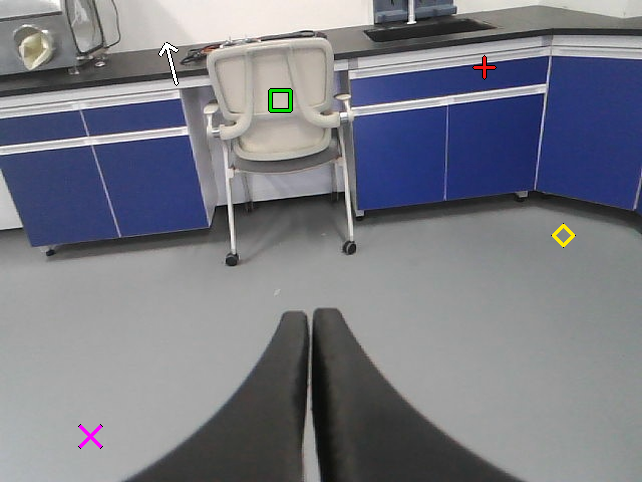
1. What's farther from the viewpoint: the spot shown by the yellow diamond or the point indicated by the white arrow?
the point indicated by the white arrow
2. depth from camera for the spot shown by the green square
around 1.72 m
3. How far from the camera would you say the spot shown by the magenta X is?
around 1.28 m
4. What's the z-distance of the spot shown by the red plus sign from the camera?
around 1.89 m
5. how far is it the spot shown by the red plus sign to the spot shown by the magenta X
around 1.78 m
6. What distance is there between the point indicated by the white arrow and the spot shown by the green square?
around 1.01 m
